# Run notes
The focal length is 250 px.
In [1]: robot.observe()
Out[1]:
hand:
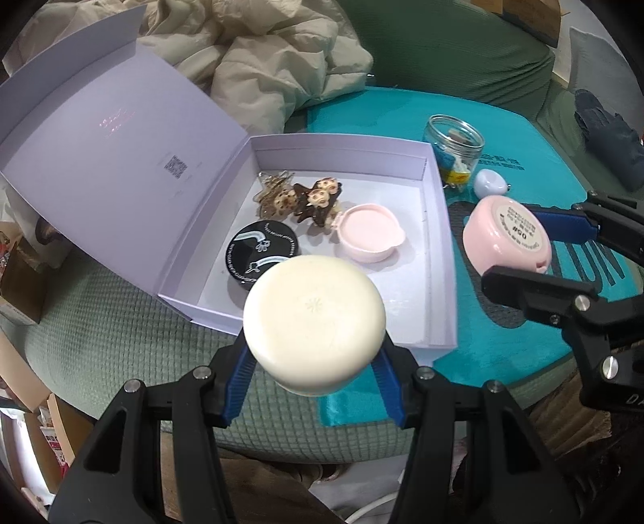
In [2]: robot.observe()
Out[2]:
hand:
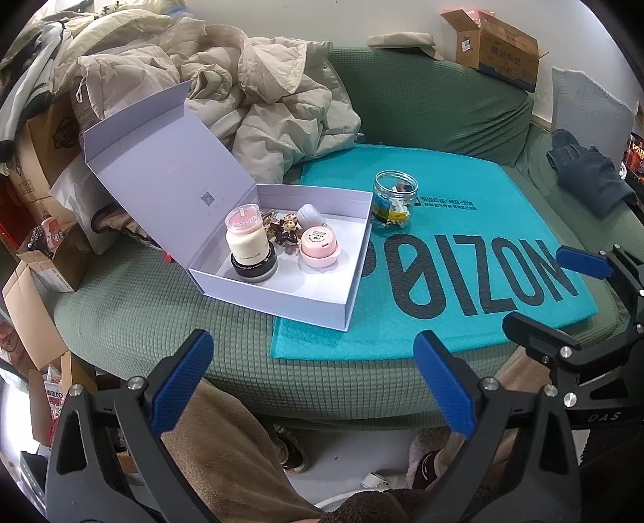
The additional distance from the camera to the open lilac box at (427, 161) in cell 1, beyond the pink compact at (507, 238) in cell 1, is 17 centimetres.
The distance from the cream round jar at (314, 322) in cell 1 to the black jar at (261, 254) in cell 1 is 13 centimetres.
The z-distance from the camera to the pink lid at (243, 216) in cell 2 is 31 centimetres.
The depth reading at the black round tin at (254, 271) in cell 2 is 33 centimetres.
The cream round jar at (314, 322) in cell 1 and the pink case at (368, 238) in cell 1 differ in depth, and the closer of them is the cream round jar.
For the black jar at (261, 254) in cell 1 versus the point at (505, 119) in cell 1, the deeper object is the point at (505, 119) in cell 1.
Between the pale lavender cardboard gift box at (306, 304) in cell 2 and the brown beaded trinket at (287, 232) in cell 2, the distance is 15 centimetres.
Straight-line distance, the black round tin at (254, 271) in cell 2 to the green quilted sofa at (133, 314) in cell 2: 22 centimetres.
